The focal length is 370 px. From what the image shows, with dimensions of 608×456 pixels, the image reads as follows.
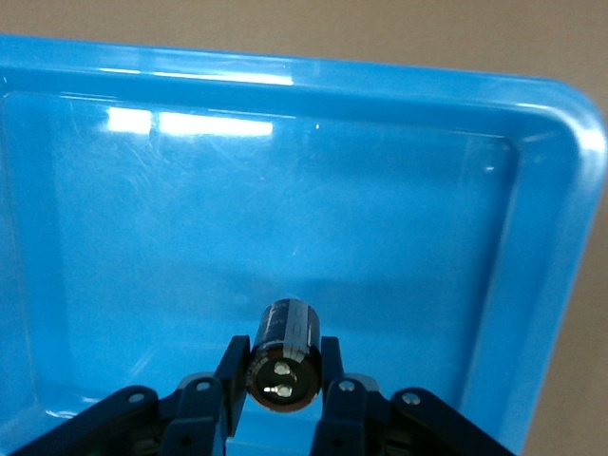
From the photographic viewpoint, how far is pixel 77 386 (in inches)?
9.84

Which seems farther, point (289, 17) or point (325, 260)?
point (325, 260)

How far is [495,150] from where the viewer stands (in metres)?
0.189

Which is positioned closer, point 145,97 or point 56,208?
point 145,97

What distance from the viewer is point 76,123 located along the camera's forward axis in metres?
0.202

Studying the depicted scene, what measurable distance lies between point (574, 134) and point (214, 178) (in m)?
0.175

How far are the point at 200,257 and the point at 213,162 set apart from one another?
57 mm

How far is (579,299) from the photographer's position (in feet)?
0.682

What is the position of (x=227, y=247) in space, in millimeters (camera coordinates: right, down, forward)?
(-46, 9, 215)

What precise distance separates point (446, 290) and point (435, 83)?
0.376 feet

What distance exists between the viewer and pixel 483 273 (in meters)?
0.208

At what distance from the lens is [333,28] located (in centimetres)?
18.1

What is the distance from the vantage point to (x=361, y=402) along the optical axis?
11.0cm

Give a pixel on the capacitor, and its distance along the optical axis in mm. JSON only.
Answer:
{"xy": [285, 328], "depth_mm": 153}

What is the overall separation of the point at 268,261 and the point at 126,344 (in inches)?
4.42

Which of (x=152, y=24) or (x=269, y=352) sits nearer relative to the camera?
(x=269, y=352)

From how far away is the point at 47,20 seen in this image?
19.1 cm

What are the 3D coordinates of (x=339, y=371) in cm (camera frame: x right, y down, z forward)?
(1.2, 5.0, 13.1)
